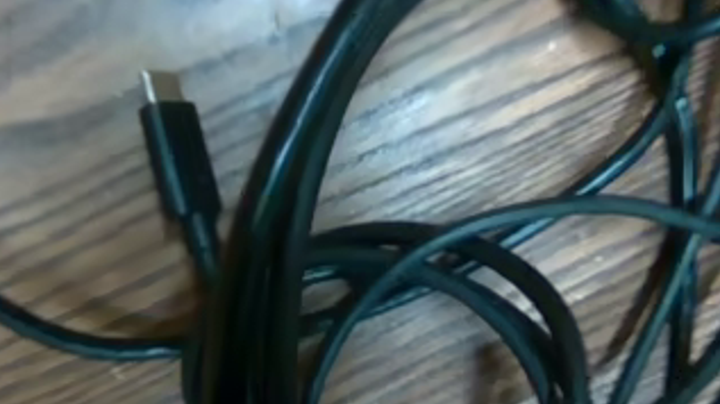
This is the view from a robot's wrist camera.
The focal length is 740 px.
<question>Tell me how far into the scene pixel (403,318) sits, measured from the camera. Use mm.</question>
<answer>161 mm</answer>
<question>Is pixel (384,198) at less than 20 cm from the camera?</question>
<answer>Yep</answer>
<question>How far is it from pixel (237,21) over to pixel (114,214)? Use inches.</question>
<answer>1.9 in</answer>
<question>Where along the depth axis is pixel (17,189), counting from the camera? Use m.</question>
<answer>0.149 m</answer>
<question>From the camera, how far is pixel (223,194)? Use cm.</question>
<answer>15.5 cm</answer>
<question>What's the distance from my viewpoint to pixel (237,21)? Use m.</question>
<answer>0.154 m</answer>
